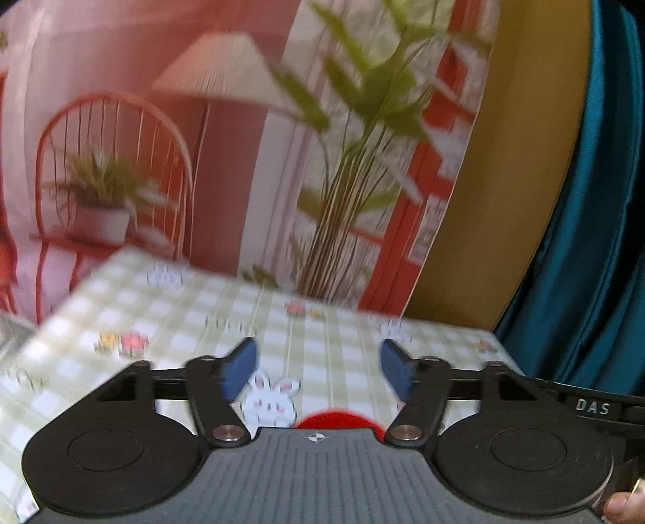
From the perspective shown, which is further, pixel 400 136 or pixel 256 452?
pixel 400 136

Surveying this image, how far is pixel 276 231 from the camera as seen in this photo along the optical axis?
22.60 inches

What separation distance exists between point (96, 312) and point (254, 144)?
0.379 m

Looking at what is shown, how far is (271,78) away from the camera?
1.387 feet

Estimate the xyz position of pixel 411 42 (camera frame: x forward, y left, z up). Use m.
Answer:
(0.403, -0.167, 0.408)

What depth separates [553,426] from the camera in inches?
1.87

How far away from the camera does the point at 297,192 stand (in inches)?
20.98

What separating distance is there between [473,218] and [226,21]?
61.5cm

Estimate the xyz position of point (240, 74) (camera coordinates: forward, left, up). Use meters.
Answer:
(0.412, 0.128, 0.326)

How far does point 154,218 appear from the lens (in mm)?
537

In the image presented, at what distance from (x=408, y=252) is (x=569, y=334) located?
0.452 m

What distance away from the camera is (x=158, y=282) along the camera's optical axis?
485 millimetres

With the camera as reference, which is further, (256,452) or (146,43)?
(146,43)

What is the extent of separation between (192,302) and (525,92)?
30.70 inches

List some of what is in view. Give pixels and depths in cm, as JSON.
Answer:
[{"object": "ochre panel", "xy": [503, 181], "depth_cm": 53.9}]

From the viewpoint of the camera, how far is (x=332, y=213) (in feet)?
1.823

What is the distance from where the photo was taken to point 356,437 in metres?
0.059
